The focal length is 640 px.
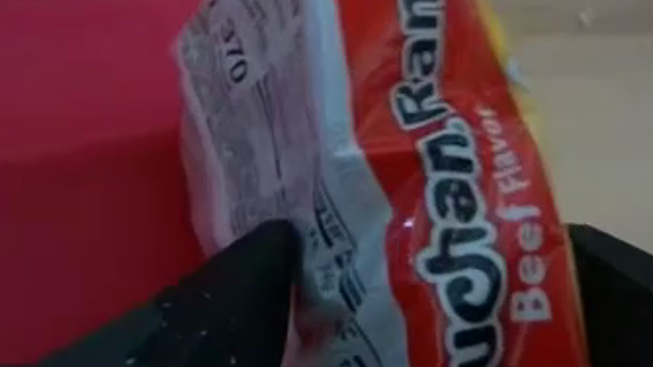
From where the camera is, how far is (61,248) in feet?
0.555

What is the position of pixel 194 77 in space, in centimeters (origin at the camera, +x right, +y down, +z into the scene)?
(-2.8, -2.3, 13.8)

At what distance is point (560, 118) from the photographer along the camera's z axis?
0.247m

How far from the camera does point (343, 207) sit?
0.291ft

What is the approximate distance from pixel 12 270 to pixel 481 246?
0.129 m

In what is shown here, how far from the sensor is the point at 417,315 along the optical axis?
3.15 inches

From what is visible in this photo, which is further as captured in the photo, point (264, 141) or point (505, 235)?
point (264, 141)

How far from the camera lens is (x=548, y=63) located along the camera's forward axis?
25.3cm

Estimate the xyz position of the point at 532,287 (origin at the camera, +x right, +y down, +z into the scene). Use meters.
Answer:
(0.026, 0.013, 0.080)

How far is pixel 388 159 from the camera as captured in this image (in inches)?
3.34

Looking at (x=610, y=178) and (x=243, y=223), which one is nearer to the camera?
(x=243, y=223)

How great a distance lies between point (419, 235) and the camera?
8.1 cm

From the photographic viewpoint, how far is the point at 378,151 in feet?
0.281

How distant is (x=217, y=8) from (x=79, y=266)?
8.2 cm

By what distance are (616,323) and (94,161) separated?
5.57 inches

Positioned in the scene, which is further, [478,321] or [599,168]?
[599,168]

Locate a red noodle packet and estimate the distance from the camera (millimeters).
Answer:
(405, 215), 83 millimeters

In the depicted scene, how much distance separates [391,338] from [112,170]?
0.119m
